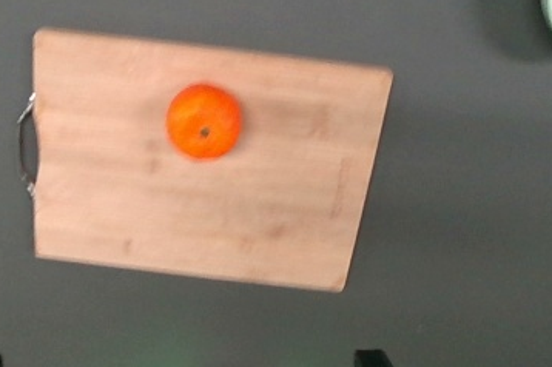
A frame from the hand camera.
Query: If a slot were just wide enough for the cutting board located at x=267, y=212 to pass through, could the orange located at x=205, y=111 pass through it too?
Result: yes
Query: Which word should not go in the gap of 'in real life, the orange located at x=205, y=111 is ___ than the cutting board located at x=267, y=212', smaller or bigger?
Result: bigger
